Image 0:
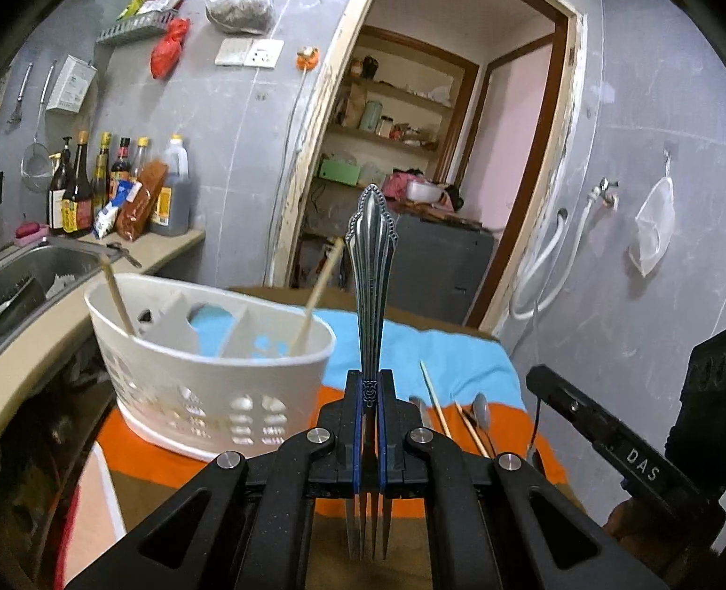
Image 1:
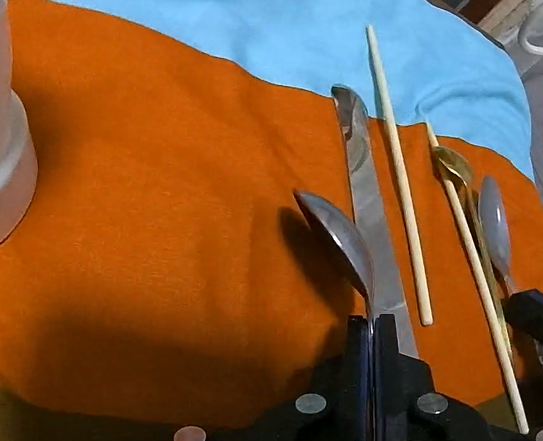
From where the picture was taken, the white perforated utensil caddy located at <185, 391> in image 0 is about 146 mm away.
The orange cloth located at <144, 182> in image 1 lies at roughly 134 mm from the camera.
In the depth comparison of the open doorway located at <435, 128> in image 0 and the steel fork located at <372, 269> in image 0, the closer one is the steel fork.
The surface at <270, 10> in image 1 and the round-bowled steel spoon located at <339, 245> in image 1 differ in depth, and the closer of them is the round-bowled steel spoon located at <339, 245> in image 1.
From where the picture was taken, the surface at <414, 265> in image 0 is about 1185 mm away.
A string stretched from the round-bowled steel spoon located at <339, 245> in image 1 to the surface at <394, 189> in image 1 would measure 76 mm.
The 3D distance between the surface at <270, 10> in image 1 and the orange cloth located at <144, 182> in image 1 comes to 135 mm.
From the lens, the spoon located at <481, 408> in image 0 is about 334 mm away.
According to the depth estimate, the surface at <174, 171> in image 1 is 141 mm from the camera.
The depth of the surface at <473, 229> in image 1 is 195 mm.
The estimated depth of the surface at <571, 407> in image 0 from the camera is 120 mm.
